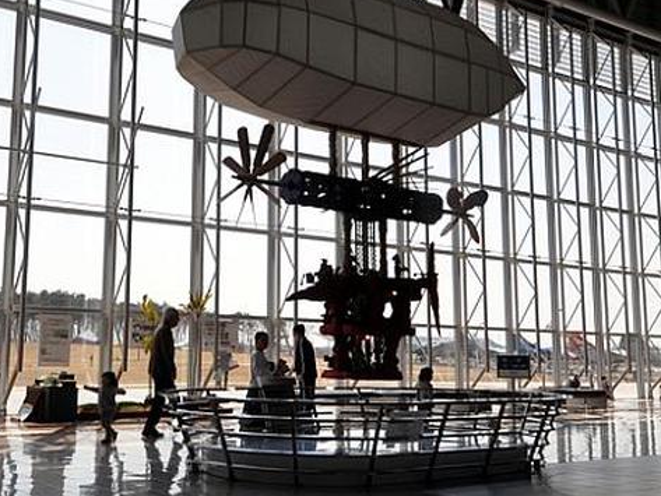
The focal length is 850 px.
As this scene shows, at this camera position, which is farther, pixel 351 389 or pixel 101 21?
pixel 101 21

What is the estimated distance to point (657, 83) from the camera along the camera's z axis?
25.4m

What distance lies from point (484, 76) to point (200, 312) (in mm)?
7288

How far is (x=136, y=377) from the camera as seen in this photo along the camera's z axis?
14.6 metres

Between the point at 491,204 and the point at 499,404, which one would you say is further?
the point at 491,204

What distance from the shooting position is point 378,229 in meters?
9.74

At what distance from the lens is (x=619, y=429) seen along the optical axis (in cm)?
1376

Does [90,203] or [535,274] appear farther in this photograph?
[535,274]

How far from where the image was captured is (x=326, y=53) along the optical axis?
8000 millimetres

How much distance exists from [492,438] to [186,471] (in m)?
2.64

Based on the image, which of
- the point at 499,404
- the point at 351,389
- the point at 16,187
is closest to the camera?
the point at 499,404

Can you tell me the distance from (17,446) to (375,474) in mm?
4303

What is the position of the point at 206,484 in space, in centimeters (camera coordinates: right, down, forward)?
(-100, 188, 679)

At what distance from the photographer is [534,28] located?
22.0 m

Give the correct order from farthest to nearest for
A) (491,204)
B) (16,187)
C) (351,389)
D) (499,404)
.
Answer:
(491,204) > (16,187) > (351,389) > (499,404)

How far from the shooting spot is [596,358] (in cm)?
2209

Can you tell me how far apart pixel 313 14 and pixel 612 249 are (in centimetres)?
1690

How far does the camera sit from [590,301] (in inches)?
873

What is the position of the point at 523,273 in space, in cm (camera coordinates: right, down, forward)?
(450, 58, 2066)

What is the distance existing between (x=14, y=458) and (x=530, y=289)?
14938 millimetres

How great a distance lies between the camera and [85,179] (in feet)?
46.7

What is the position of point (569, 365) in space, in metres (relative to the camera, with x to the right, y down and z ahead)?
(5.78, 2.85, 21.54)

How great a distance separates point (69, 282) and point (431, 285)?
6.90m
